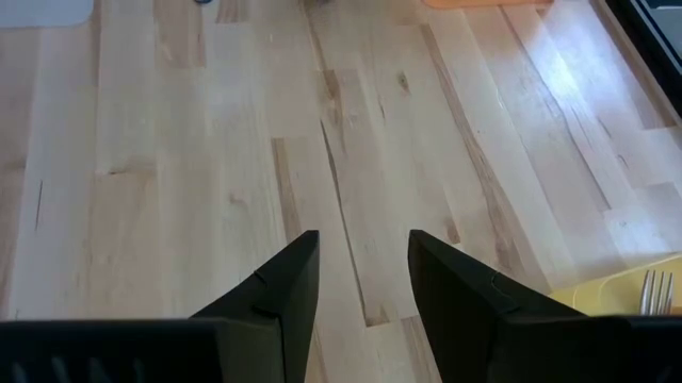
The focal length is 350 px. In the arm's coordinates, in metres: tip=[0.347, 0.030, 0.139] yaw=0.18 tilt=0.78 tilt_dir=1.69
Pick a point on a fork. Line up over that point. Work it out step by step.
Fork: pixel (656, 297)
Where the gripper would land: (342, 302)
Offset right in the image ≈ 0.245 m
Offset up in the image ≈ 0.007 m
Image right, in the arm's axes = (cos(yaw), sin(yaw)) = (cos(0.18), sin(0.18)) = (0.984, 0.179)
Image up, in the arm's axes = (-sin(yaw), cos(yaw)) = (-0.179, 0.984)
Move = offset right · image right + offset up · image up = 0.245 · (0.984, 0.179) + 0.007 · (-0.179, 0.984) = (0.240, 0.051) m
New position = tip + move = (0.347, 0.030) + (0.240, 0.051) = (0.587, 0.081) m
Length of the move = √(0.240² + 0.051²) = 0.245 m
Lined up to begin with (within 0.02 m)? 0.245 ≥ 0.02, so no
